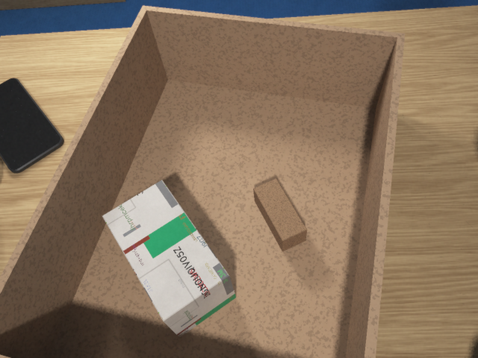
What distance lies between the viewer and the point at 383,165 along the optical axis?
1.271ft

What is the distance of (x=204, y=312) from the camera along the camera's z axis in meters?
0.423

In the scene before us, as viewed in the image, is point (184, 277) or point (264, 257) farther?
point (264, 257)

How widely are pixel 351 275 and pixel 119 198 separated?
0.281 meters

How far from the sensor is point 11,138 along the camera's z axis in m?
0.576

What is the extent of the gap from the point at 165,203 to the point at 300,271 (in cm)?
15.9

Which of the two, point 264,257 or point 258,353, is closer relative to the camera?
point 258,353

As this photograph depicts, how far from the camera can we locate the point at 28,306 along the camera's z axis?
390 millimetres

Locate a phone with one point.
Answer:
[24,128]

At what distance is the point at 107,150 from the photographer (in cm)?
48.1

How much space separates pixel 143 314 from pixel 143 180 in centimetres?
16.1

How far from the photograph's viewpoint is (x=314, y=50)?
503 mm

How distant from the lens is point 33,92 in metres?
0.627

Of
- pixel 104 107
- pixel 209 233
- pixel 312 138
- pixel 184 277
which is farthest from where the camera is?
pixel 312 138

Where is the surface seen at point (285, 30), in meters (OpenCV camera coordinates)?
(0.052, -0.166, 0.490)

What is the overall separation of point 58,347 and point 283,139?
1.120 ft

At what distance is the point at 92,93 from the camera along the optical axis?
61.7cm

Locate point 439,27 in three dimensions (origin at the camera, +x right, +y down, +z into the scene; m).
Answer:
(0.288, -0.218, 0.629)
